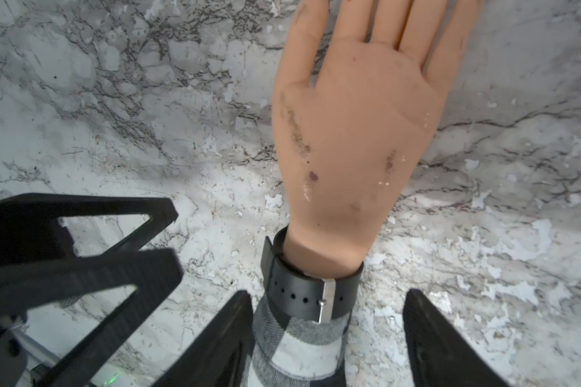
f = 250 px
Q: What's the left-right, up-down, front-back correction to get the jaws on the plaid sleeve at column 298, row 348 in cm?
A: 1.2 cm left, 5.0 cm down and 1.3 cm forward
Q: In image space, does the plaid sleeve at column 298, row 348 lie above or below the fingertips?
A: below
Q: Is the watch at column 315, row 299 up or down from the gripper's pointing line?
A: down
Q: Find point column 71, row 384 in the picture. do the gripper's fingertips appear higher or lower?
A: higher
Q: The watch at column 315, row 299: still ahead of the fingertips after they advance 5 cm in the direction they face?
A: no
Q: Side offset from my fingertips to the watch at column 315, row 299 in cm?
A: 0.3 cm left
